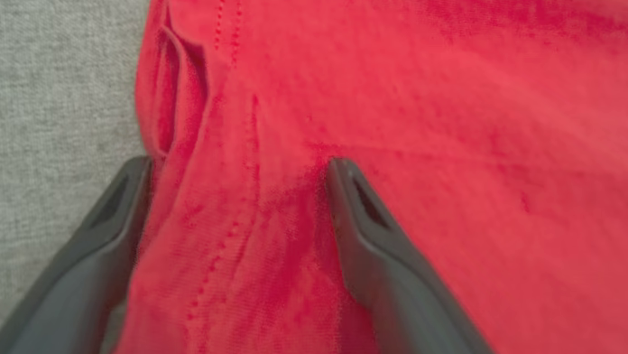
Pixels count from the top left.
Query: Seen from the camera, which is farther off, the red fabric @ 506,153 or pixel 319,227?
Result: the red fabric @ 506,153
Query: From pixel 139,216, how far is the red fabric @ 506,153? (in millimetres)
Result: 95 mm
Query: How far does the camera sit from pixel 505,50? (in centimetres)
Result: 14.0 cm
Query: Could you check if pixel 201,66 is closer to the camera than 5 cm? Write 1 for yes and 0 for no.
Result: 0
